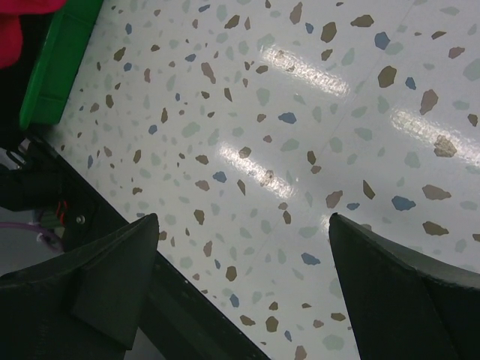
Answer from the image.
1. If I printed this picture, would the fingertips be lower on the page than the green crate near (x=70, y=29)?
yes
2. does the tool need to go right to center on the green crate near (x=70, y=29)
no
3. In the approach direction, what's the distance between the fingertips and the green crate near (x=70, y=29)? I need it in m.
0.345
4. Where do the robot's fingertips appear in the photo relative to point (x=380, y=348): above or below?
above
